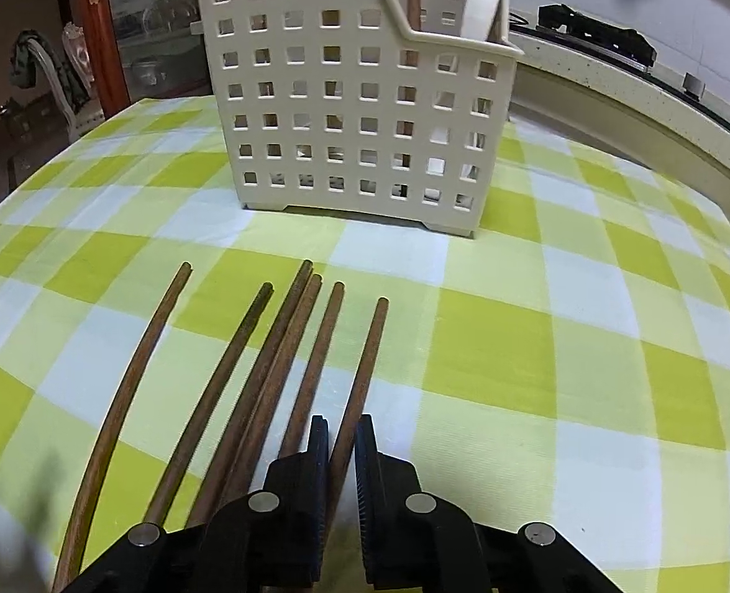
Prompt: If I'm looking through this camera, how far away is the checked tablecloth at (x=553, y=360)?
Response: Roughly 15.5cm from the viewpoint.

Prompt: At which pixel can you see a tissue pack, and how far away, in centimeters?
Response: This image doesn't seem to have a tissue pack in it.

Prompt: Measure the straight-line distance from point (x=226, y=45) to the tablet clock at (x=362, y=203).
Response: I don't see the tablet clock anywhere in the frame.

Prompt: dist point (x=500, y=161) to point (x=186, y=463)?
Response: Best guess: 30.1cm.

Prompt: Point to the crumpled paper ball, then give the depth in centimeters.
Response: I don't see a crumpled paper ball.

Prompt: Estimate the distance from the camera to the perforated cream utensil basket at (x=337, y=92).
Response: Its depth is about 16.3cm.

